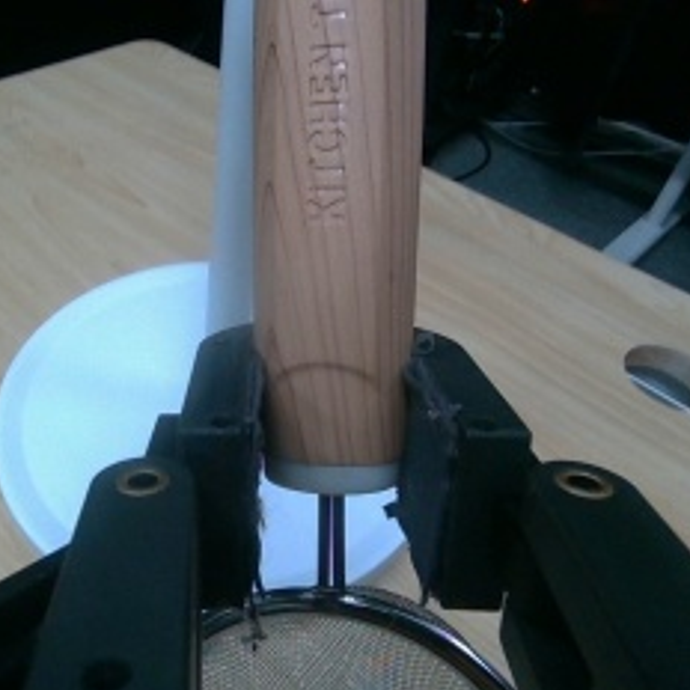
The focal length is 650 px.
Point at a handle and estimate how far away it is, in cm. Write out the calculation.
Position in the image: (337, 52)
Endpoints: (257, 245), (414, 245)
Apparent size = 414 - 257 = 157 px
True size ≈ 2.3 cm
Distance = focal length · true size / apparent size = 650 · 2.3 / 157 = 9.5 cm
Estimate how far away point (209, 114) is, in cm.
53.7
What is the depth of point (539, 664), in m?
0.067
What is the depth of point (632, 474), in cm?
30.5
